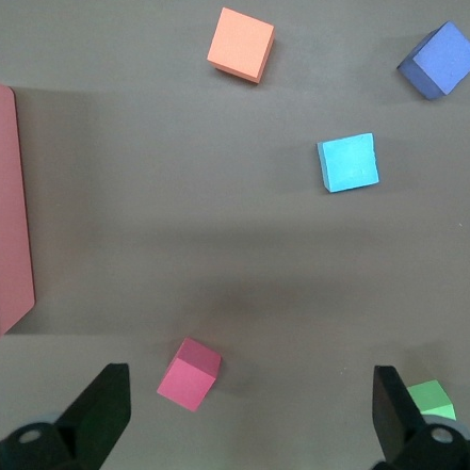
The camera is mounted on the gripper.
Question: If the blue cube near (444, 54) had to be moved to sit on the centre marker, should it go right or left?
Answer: left

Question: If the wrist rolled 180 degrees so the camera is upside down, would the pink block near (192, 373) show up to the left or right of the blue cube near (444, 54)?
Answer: right

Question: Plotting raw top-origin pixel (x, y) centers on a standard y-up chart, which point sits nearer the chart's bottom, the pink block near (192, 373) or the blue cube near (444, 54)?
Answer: the blue cube

